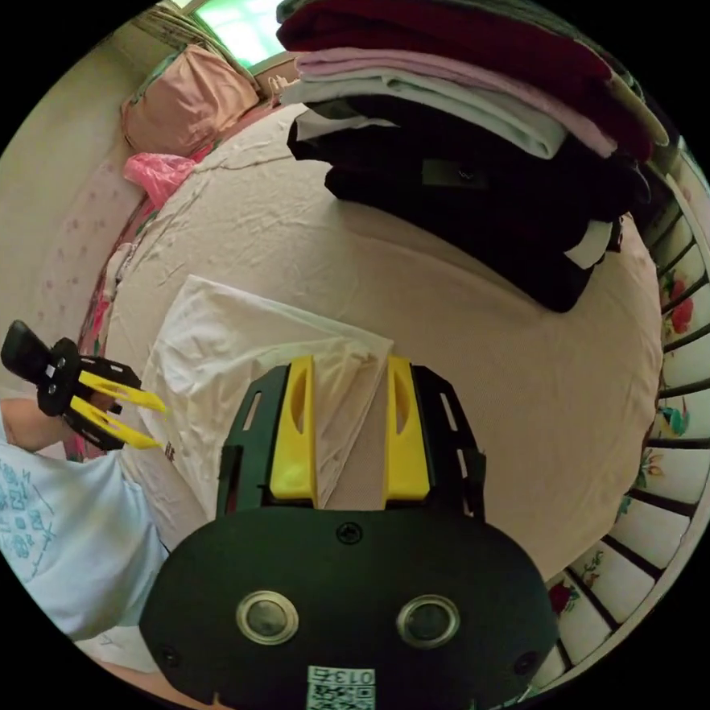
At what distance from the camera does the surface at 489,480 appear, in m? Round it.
0.15 m
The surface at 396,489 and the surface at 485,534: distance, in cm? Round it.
3 cm
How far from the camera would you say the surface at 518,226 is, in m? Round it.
0.14 m
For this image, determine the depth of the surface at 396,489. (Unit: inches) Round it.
2 in
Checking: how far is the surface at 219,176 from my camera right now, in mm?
389 mm
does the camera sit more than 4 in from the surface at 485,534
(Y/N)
N
